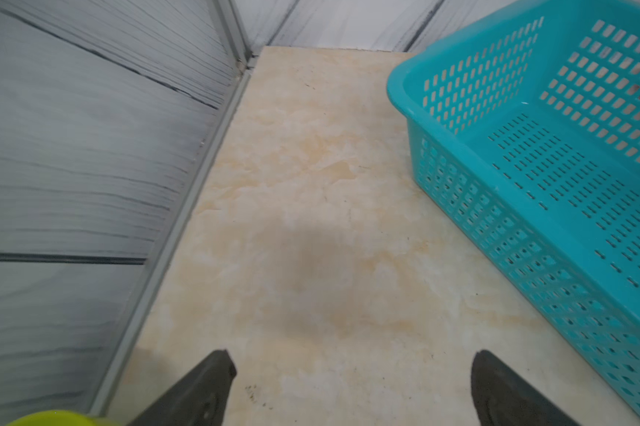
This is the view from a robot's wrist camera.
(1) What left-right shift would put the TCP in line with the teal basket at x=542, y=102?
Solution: right by 242 mm
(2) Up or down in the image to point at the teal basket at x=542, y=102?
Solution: up
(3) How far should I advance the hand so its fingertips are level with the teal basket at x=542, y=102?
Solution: ~266 mm
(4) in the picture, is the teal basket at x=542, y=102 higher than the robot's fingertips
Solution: yes
